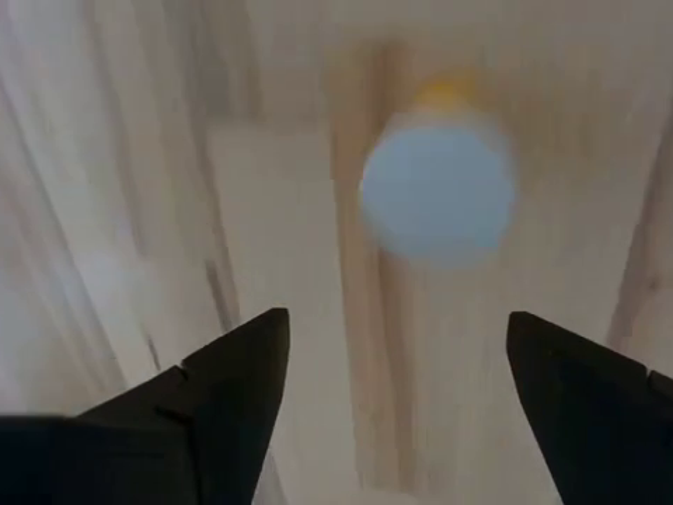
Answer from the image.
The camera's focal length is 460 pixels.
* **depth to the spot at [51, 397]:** 25.1 cm
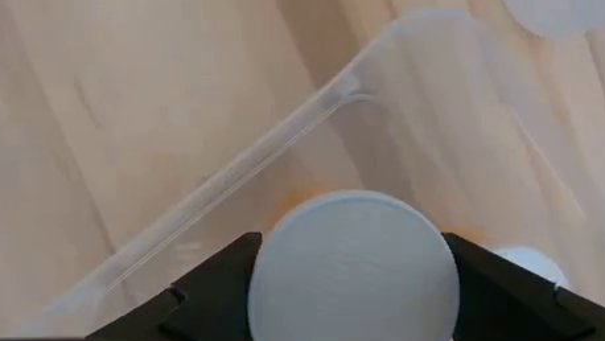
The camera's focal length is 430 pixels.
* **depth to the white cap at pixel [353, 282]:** 8.1 cm
